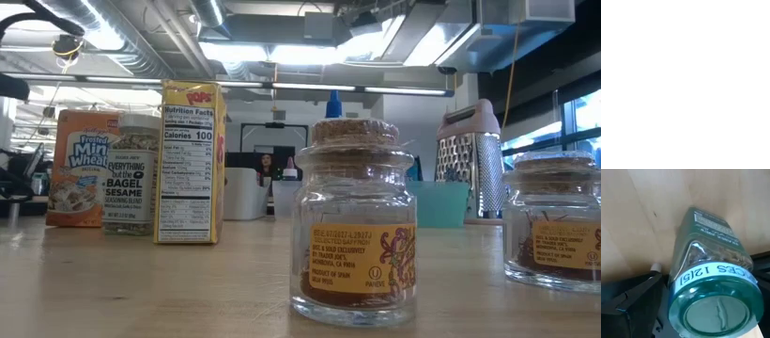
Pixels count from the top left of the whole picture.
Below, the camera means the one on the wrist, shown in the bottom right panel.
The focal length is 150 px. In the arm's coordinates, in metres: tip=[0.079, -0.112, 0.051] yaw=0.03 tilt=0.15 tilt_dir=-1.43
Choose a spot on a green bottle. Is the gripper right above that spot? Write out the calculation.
Green bottle: pixel (711, 291)
Where the gripper would land: (703, 281)
Error right in the image ≈ -0.001 m
Error up in the image ≈ 0.022 m, after correcting for the viewing angle (in raw pixels, the point is below the landing spot)
Image right, in the arm's axes = (cos(yaw), sin(yaw)) = (cos(0.03), sin(0.03)) = (1.000, 0.030)
Image up, in the arm's axes = (-sin(yaw), cos(yaw)) = (-0.030, 1.000)
Move = error right × image right + error up × image up = -0.001 × (1.000, 0.030) + 0.022 × (-0.030, 1.000) = (-0.002, 0.022) m
Target = tip + move = (0.079, -0.112) + (-0.002, 0.022) = (0.077, -0.090) m
Length of the move = √((-0.002)² + 0.022²) = 0.022 m
Lined up (within 0.02 m)? 0.022 ≥ 0.02, so no
